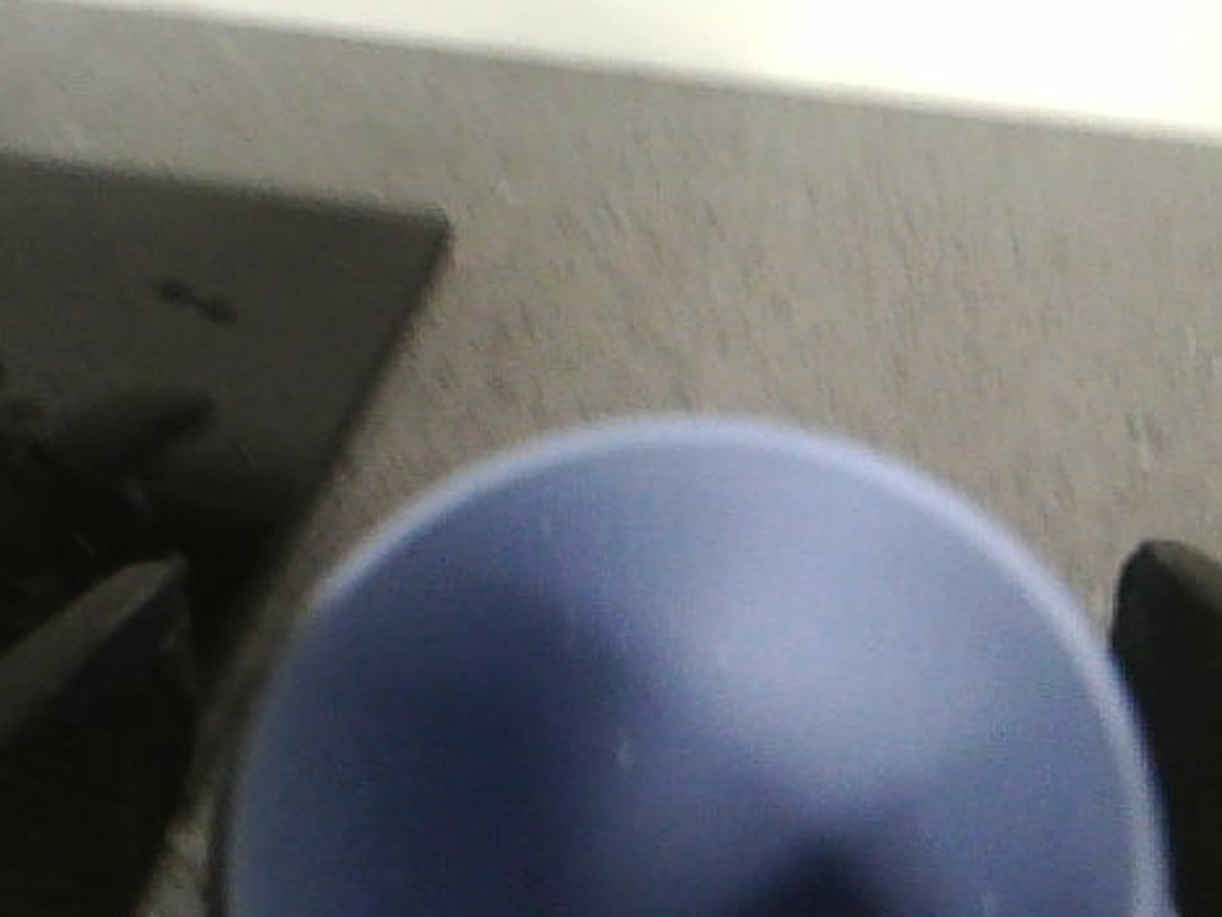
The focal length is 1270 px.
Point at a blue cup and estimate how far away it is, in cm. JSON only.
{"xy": [681, 683], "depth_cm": 12.9}
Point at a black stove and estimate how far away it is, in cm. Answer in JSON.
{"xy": [95, 376], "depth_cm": 29.2}
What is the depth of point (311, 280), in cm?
32.4
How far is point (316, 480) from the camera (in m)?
0.27
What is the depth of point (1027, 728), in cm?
11.3
